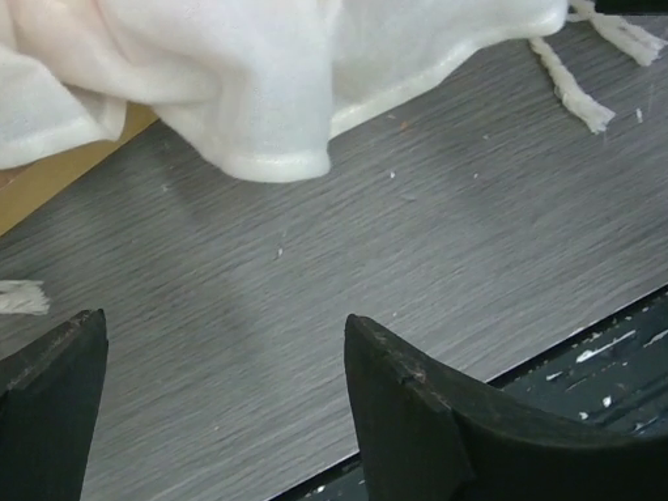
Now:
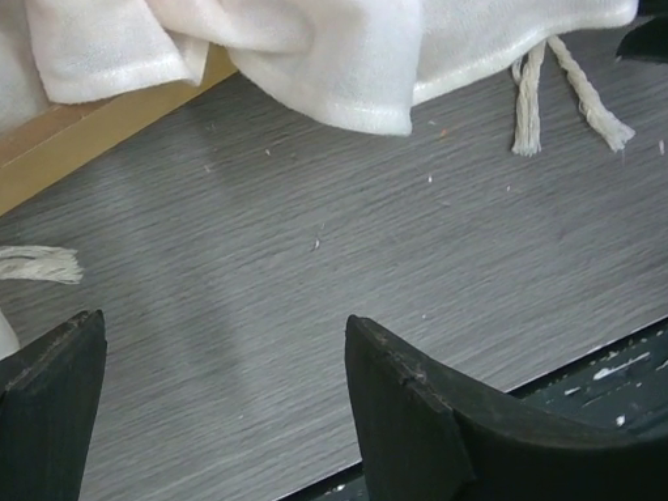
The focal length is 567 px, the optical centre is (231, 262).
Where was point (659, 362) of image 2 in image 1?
[646, 340]
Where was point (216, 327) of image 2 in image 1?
[186, 344]
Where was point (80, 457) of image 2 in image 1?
on the gripper
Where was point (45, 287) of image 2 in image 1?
[15, 319]
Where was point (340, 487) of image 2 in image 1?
[321, 487]
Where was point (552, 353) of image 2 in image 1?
[530, 340]
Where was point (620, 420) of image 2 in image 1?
[606, 401]
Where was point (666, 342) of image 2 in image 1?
[652, 318]
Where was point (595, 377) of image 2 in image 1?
[578, 360]
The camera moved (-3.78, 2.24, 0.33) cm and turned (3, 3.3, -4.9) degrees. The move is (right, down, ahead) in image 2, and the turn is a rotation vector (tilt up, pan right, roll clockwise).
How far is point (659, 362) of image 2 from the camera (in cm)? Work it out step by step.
Match in image 1: (646, 340)
Lens distortion: small
With the camera's turn undone = (646, 340) rotated by (-3, -3.3, 4.9) degrees = (593, 400)
Parallax in x = 593 − 659 = -66 px
Pixels from centre = 593 − 231 = 362 px
Depth = (focal length × move right − pixels from centre × move ahead) ÷ parallax = (567 × (-3.78) − 362 × 0.33) ÷ (-66) = (-2143.26 − 119.46) ÷ (-66) = -2262.72 ÷ (-66) = 34.3 cm
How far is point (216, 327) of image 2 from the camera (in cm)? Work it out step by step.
Match in image 1: (186, 344)
Lens distortion: small
With the camera's turn undone = (186, 344) rotated by (-3, -3.3, 4.9) degrees = (144, 370)
Parallax in x = 144 − 216 = -72 px
Pixels from centre = 144 − 231 = -87 px
Depth = (focal length × move right − pixels from centre × move ahead) ÷ parallax = (567 × (-3.78) − (-87) × 0.33) ÷ (-72) = (-2143.26 − (-28.71)) ÷ (-72) = -2114.55 ÷ (-72) = 29.4 cm
